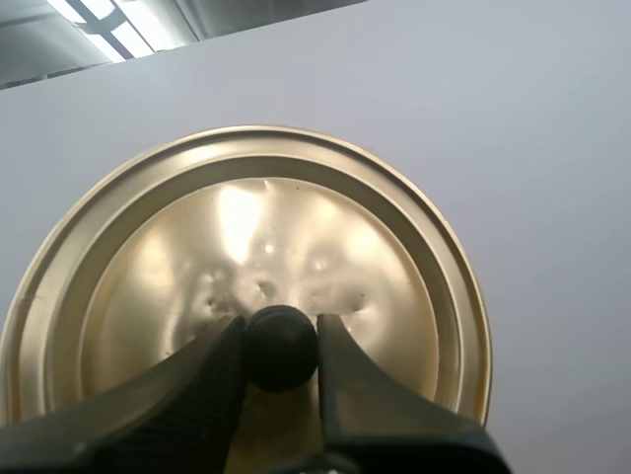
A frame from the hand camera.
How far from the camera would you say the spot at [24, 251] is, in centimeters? 31.1 cm
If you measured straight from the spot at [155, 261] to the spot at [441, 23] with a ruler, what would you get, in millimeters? 337 mm
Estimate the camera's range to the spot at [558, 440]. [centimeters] 26.5 cm
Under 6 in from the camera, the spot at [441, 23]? no
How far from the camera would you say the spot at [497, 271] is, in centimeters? 29.5 cm
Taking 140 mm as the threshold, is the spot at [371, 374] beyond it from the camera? no
